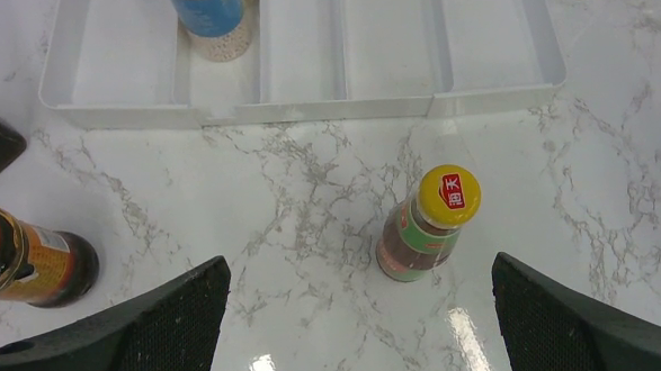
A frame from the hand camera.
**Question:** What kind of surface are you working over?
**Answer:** You are working over a white surface with a grey marble pattern.

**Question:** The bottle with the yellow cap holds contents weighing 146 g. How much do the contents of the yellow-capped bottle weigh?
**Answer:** The contents of the yellow-capped bottle weigh 146 g.

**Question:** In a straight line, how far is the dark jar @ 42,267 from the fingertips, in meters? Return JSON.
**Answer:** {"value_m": 0.289}

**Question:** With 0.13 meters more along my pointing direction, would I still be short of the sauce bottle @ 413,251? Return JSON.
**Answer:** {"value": false}

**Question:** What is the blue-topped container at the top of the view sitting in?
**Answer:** A white divided tray

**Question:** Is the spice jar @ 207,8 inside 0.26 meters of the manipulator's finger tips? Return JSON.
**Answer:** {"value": false}

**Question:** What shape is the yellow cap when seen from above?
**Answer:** The yellow cap is round.

